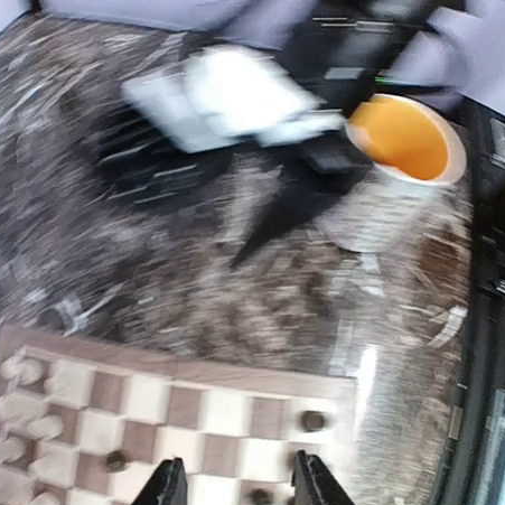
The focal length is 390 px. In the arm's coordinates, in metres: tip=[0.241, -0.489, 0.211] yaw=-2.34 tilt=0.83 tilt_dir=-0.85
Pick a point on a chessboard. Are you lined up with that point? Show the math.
Chessboard: pixel (82, 414)
Where the gripper would land, going straight down: (216, 446)
Gap right in the image ≈ -0.097 m
Gap up in the image ≈ 0.019 m
Image right, in the arm's axes = (cos(yaw), sin(yaw)) = (cos(-2.34), sin(-2.34)) = (-0.696, -0.718)
Image up, in the arm's axes = (-sin(yaw), cos(yaw)) = (0.718, -0.696)
Move = gap right × image right + gap up × image up = -0.097 × (-0.696, -0.718) + 0.019 × (0.718, -0.696) = (0.081, 0.056) m
Goal = tip + move = (0.241, -0.489) + (0.081, 0.056) = (0.322, -0.433) m
Distance to move = √(0.081² + 0.056²) = 0.098 m
Lined up (within 0.02 m)? 0.098 ≥ 0.02, so no
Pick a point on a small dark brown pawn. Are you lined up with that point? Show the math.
Small dark brown pawn: pixel (114, 461)
Where the gripper would land, going straight down: (216, 446)
Gap right in the image ≈ -0.072 m
Gap up in the image ≈ -0.014 m
Image right, in the arm's axes = (cos(yaw), sin(yaw)) = (cos(-2.34), sin(-2.34)) = (-0.696, -0.718)
Image up, in the arm's axes = (-sin(yaw), cos(yaw)) = (0.718, -0.696)
Move = gap right × image right + gap up × image up = -0.072 × (-0.696, -0.718) + (-0.014) × (0.718, -0.696) = (0.040, 0.061) m
Goal = tip + move = (0.241, -0.489) + (0.040, 0.061) = (0.281, -0.428) m
Distance to move = √(0.040² + 0.061²) = 0.073 m
Lined up (within 0.02 m)? 0.073 ≥ 0.02, so no
